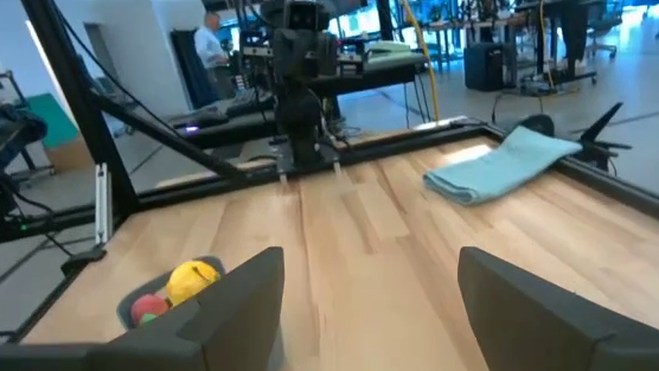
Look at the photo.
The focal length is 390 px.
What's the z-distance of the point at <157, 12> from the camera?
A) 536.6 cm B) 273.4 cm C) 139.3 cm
A)
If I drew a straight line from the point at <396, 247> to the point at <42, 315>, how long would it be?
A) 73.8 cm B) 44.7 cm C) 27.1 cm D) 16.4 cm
B)
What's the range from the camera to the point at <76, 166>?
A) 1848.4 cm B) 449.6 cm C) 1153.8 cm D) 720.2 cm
B)
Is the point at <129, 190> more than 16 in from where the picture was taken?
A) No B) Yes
B)
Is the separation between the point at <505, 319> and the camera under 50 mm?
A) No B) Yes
A)
